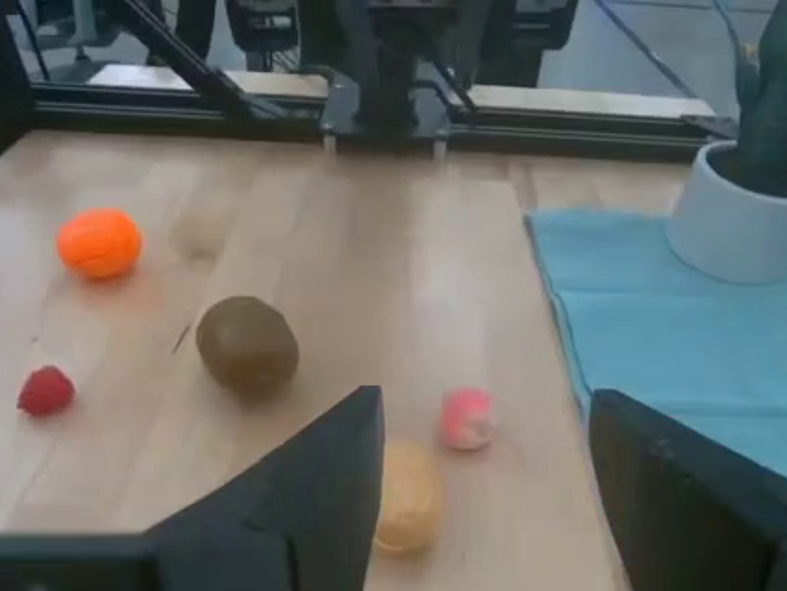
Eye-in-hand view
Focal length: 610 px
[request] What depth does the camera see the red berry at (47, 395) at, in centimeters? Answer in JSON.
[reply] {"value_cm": 32.2}
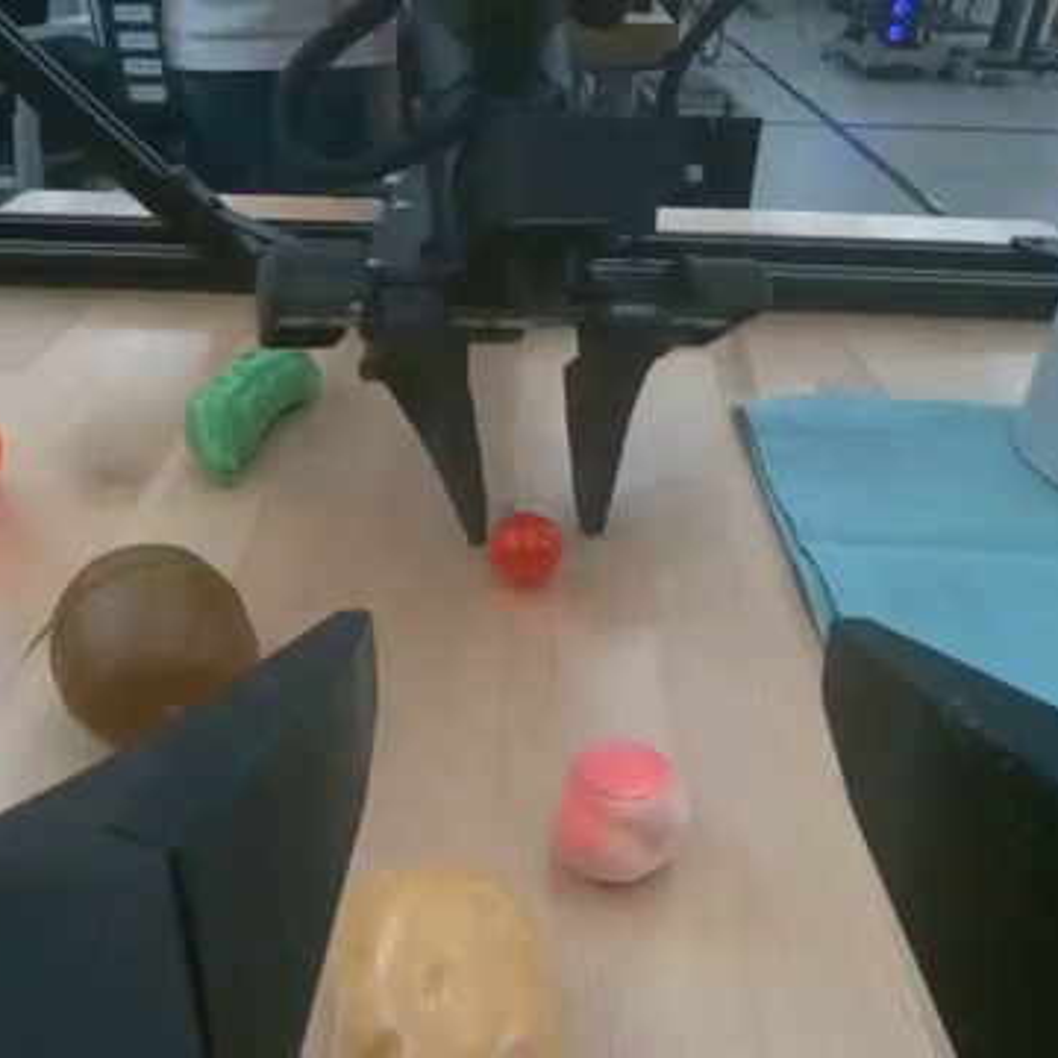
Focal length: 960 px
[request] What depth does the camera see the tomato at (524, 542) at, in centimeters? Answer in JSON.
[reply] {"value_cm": 31.5}
